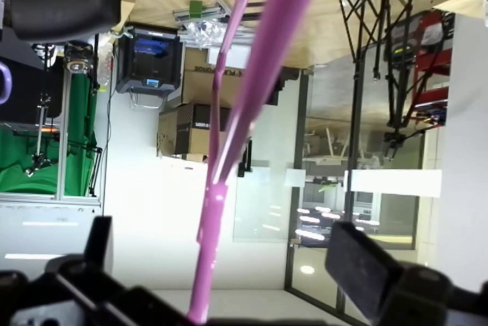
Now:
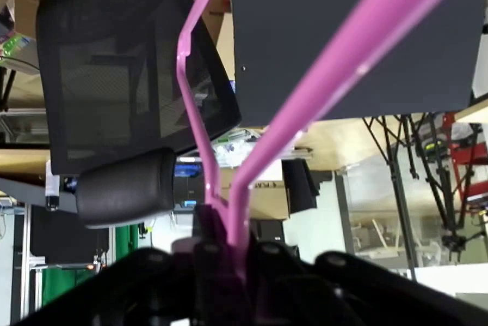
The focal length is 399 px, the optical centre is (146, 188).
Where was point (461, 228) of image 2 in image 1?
[404, 127]
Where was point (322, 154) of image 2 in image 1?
[293, 49]
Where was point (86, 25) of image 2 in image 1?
out of view
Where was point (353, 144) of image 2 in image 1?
[326, 41]
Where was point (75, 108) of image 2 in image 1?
out of view
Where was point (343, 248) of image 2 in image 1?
[292, 150]
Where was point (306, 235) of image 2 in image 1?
[262, 135]
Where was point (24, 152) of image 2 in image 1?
out of view
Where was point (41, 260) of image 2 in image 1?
out of view
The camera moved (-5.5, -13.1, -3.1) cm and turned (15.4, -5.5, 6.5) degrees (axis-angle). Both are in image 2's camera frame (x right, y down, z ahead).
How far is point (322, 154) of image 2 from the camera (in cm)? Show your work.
Match in image 1: (293, 49)
Lens distortion: small
Without the rotation = (293, 49) rotated by (-15.4, 5.5, -6.5) degrees = (317, 141)
Parallax in y = 141 - 154 = -13 px
Pixels from centre = 141 - 188 = -47 px
Depth = (focal length * move down - pixels from centre * move ahead) / parallax = (399 * (-13.1) - (-47) * (-3.1)) / (-13) = (-5226.9 - 145.7) / (-13) = -5372.6 / (-13) = 413.3 cm
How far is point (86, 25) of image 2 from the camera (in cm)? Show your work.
Match in image 1: out of view, so can't triangulate
Estimated depth ≈ 98.3 cm
